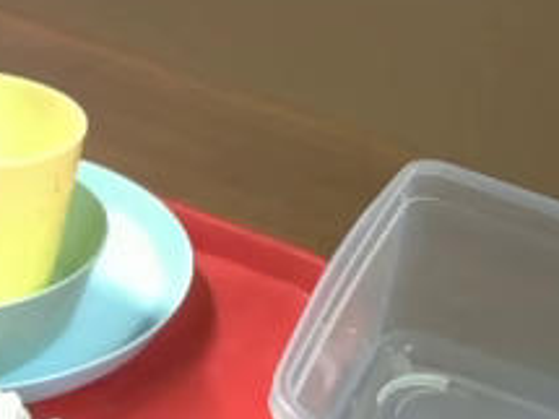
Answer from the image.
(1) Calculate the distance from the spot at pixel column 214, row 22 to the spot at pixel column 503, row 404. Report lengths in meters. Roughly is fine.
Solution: 0.38 m
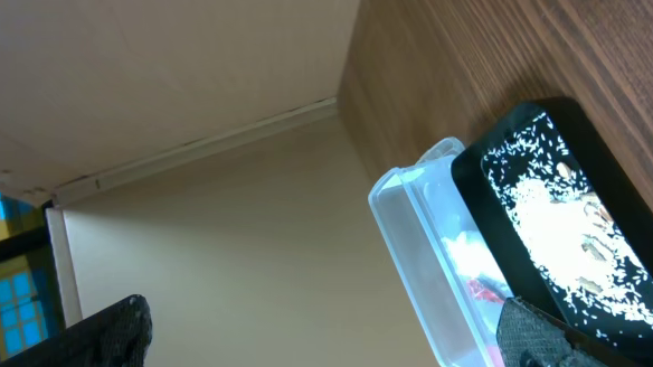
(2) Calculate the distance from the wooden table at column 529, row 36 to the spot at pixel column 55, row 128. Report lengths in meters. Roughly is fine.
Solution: 0.71 m
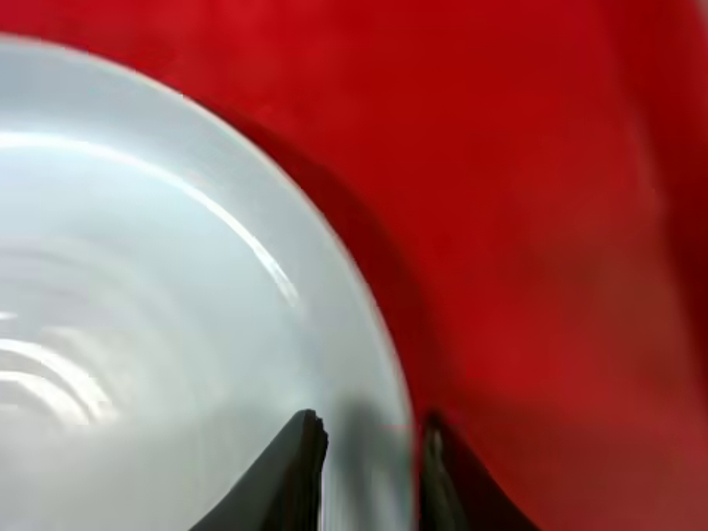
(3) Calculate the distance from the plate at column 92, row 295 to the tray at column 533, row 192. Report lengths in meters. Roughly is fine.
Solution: 0.11 m
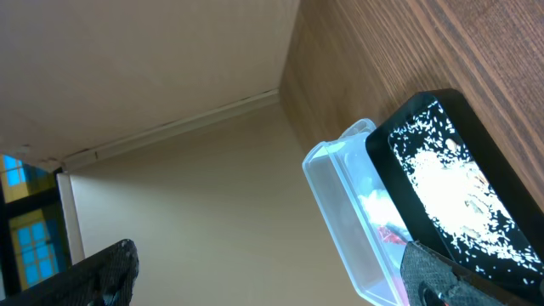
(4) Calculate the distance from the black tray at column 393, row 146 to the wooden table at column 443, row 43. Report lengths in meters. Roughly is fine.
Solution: 0.18 m
